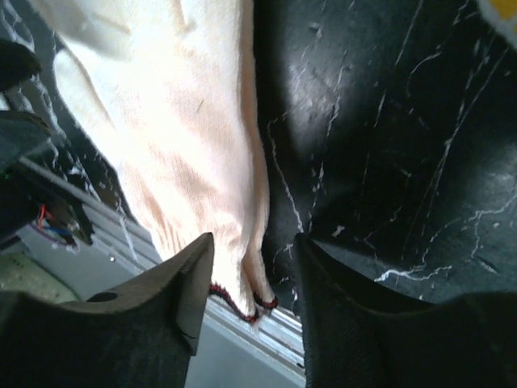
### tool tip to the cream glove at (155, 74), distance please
Something like 8.2 centimeters.

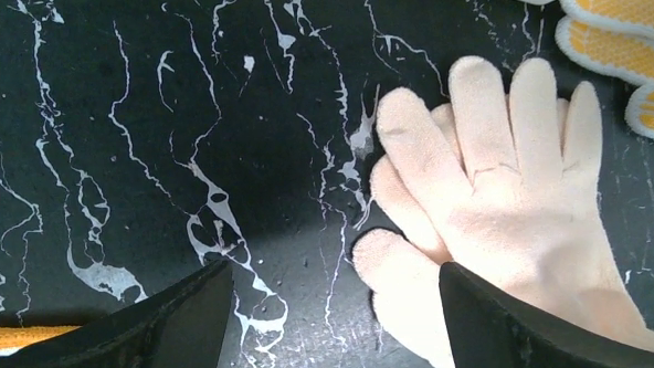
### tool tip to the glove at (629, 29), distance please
Something like 21.8 centimeters.

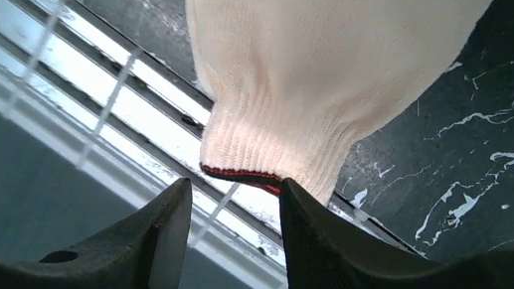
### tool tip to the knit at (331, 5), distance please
Something like 9.0 centimeters.

